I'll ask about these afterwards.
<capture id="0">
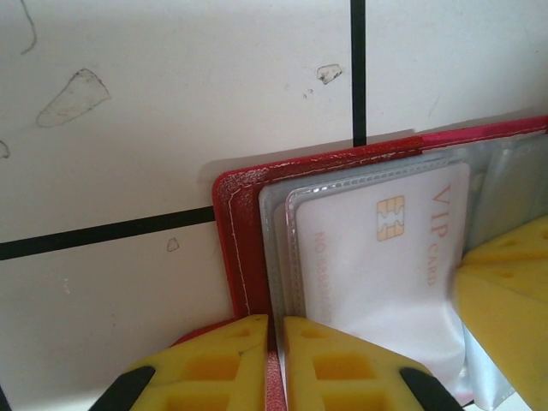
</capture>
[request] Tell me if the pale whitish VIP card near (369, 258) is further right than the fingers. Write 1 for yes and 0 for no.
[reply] 1
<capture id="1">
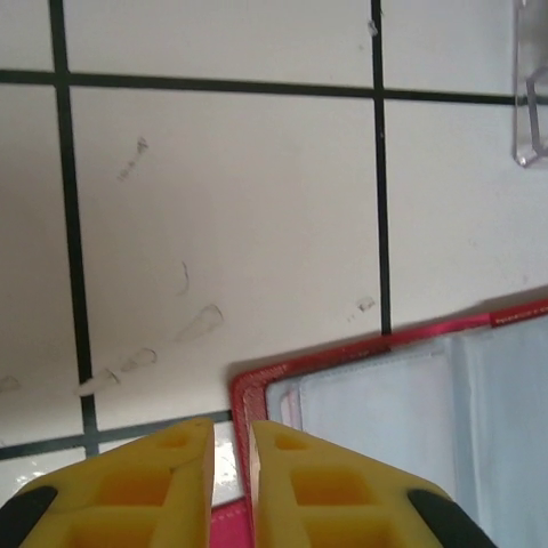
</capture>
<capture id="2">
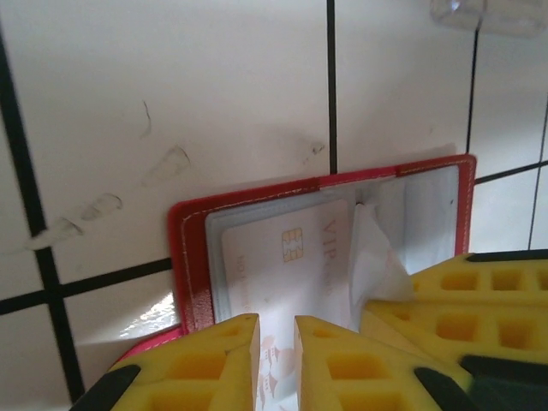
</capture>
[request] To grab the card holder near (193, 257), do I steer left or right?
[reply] It's left for the card holder near (193, 257).
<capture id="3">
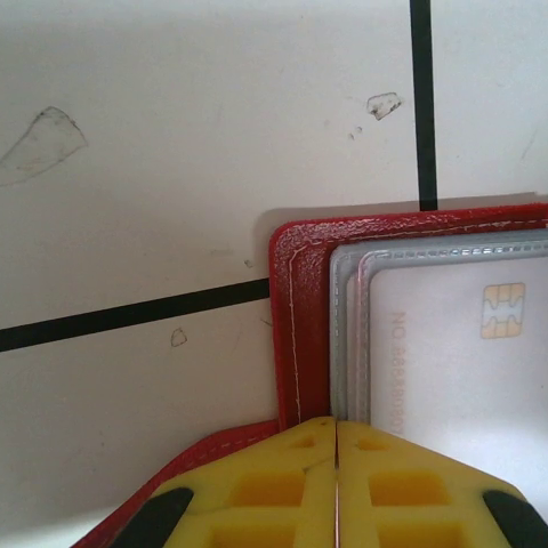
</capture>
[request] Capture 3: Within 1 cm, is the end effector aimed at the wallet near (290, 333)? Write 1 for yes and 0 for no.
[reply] 0
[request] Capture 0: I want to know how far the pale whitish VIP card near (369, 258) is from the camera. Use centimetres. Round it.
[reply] Looks like 9 cm.
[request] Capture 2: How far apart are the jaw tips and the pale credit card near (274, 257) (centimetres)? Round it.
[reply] Something like 3 cm.
